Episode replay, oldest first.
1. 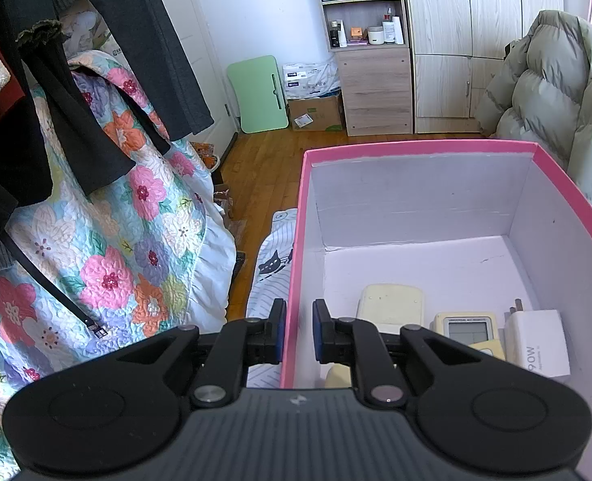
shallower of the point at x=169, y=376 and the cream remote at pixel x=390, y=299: point at x=169, y=376
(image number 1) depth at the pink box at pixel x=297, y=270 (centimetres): 15
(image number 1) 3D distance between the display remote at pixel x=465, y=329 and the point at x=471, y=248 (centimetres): 10
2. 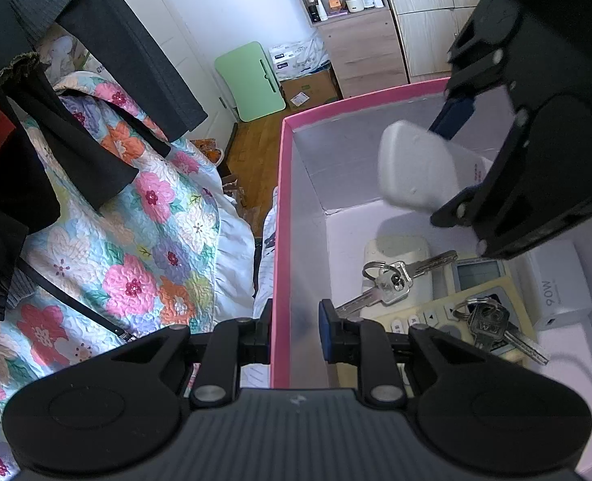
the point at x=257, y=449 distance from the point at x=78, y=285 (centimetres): 69
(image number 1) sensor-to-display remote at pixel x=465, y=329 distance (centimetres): 19
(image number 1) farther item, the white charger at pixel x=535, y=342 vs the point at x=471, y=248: point at x=471, y=248
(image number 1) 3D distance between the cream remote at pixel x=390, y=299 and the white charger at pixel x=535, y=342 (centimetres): 12
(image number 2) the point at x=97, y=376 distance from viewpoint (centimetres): 6
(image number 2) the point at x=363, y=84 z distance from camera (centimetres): 172
